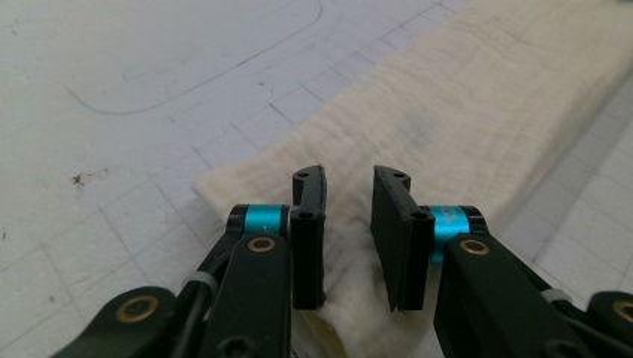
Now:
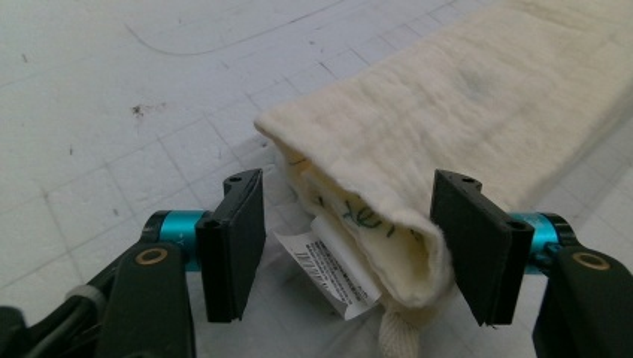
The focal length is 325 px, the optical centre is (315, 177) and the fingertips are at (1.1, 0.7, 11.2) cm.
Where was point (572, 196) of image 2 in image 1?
[540, 217]
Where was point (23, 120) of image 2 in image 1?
out of view
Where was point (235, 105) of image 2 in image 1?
[181, 161]
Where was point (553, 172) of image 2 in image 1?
[507, 200]
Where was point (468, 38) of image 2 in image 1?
[412, 71]
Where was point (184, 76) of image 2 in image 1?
[128, 136]
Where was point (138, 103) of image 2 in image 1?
[78, 172]
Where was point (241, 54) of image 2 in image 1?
[187, 105]
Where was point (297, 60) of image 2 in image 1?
[246, 104]
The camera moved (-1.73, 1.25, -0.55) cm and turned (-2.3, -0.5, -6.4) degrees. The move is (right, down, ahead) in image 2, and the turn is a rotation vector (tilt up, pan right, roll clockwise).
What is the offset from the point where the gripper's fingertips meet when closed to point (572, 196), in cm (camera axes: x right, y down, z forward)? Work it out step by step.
Match in image 1: (540, 217)
Lens distortion: small
With the camera's turn undone = (540, 217) rotated by (2.3, 0.5, 6.4) degrees = (538, 229)
Parallax in x = 538 − 572 = -34 px
Pixels from centre = 538 − 315 = 223 px
Depth = (focal length × move right − pixels from centre × move ahead) / parallax = (325 × (-1.73) − 223 × (-0.55)) / (-34) = (-562.25 − (-122.65)) / (-34) = -439.6 / (-34) = 12.9 cm
Right of the camera = (x − centre x) × depth / focal length = (572 − 315) × 12.9 / 325 = 10.2 cm
Down from the camera = (y − centre y) × depth / focal length = (196 − 177) × 12.9 / 325 = 0.8 cm
Offset = (right, down, depth) − fingertips = (10.2, 0.8, 12.9) − (1.1, 0.7, 11.2) = (9.1, 0.1, 1.7) cm
Between the fingers? no
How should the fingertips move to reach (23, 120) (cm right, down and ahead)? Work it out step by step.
Match in image 1: out of view, so can't triangulate
Estimated depth ≈ 11.8 cm
Right of the camera ≈ -10.8 cm
Down from the camera ≈ -2.1 cm
Offset = (right, down, depth) − fingertips = (-10.8, -2.1, 11.8) − (1.1, 0.7, 11.2) = (-11.9, -2.8, 0.6) cm
Between the fingers? no
